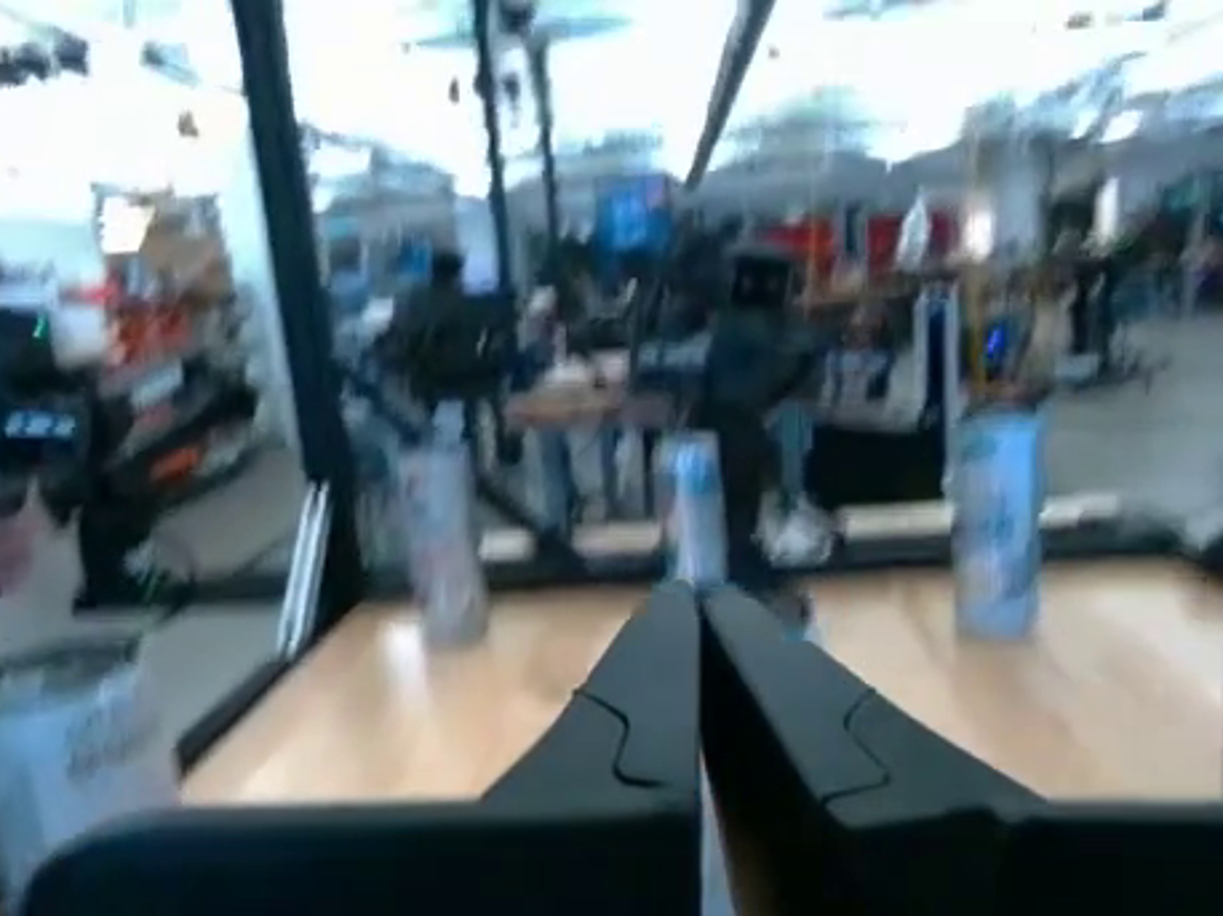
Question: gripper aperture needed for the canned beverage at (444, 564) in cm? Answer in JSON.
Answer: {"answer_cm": 5.4}

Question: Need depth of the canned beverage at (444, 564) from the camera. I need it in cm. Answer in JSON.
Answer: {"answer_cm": 67.4}

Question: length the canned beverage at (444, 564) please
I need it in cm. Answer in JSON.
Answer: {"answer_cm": 15.4}

